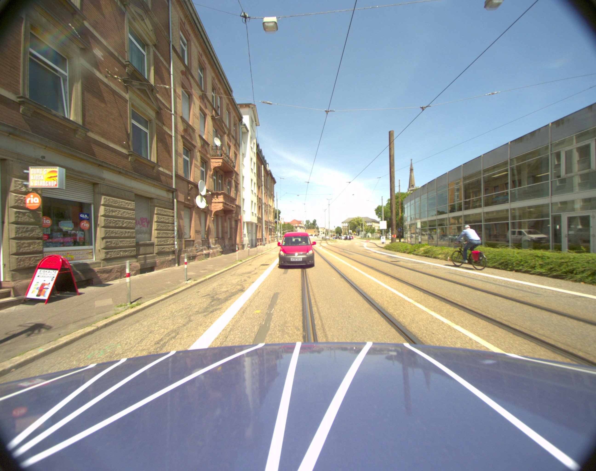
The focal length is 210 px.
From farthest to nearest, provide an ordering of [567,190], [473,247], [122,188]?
1. [567,190]
2. [473,247]
3. [122,188]

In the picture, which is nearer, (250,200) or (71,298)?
(71,298)

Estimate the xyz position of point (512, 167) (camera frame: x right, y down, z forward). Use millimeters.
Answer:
(13436, -4430, 13194)

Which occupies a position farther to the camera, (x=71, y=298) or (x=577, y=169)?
(x=577, y=169)

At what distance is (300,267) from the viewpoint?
10843 millimetres

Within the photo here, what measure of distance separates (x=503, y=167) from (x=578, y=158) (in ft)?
11.5

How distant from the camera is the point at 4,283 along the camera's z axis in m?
4.68

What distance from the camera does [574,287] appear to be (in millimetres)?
6159

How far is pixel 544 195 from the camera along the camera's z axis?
37.3 ft

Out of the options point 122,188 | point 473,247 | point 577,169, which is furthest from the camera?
point 577,169

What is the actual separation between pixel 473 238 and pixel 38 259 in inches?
544

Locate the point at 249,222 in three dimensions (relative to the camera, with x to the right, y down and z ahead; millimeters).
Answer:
(-6419, -1937, 26999)

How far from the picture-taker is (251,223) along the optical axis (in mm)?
27977

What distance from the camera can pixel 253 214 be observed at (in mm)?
26771

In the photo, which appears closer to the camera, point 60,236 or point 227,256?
point 60,236

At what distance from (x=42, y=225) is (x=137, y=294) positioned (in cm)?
297

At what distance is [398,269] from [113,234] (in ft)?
38.0

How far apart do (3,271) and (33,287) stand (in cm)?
61

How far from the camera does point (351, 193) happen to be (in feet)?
138

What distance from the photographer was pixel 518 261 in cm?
811

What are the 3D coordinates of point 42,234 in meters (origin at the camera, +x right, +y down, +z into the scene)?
(-6.87, -0.11, 5.61)

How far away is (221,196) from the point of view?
15.7 meters

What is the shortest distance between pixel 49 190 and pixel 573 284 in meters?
14.3
